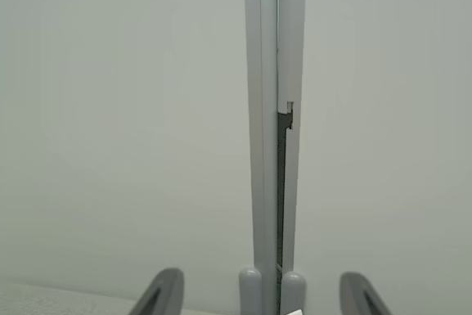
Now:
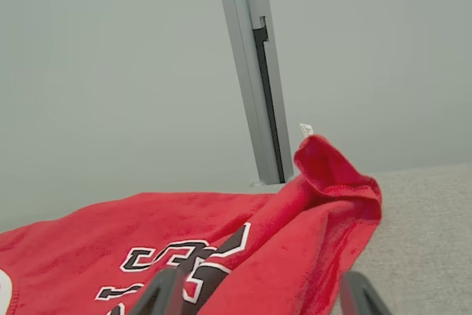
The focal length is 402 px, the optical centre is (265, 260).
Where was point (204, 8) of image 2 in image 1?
[227, 79]
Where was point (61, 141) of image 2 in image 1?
[47, 176]
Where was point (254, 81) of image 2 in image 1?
[268, 167]
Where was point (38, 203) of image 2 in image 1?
[12, 229]
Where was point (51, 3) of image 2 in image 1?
[58, 33]
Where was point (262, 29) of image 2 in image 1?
[287, 114]
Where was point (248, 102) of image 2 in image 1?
[256, 187]
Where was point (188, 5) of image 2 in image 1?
[209, 71]
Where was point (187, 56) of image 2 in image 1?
[198, 125]
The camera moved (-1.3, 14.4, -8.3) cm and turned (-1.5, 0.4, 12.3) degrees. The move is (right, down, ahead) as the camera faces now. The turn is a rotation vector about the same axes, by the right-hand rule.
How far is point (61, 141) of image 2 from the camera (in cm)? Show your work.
In image 1: (47, 176)
Lens distortion: small
With the camera's turn undone = (47, 176) rotated by (1.5, -0.4, -12.3) degrees = (28, 214)
Disparity in y = 214 - 141 = 73 px
Pixels from centre = 214 - 260 = -46 px
Depth = (focal length * move down - pixels from centre * move ahead) / disparity = (402 * 14.4 - (-46) * (-8.3)) / 73 = (5788.8 - 381.8) / 73 = 5407 / 73 = 74.1 cm
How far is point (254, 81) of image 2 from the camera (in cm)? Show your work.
In image 1: (268, 167)
Lens distortion: small
With the camera's turn undone = (268, 167) rotated by (1.5, -0.4, -12.3) degrees = (244, 158)
Disparity in y = 158 - 81 = 77 px
Pixels from centre = 158 - 260 = -102 px
Depth = (focal length * move down - pixels from centre * move ahead) / disparity = (402 * 14.4 - (-102) * (-8.3)) / 77 = (5788.8 - 846.6) / 77 = 4942.2 / 77 = 64.2 cm
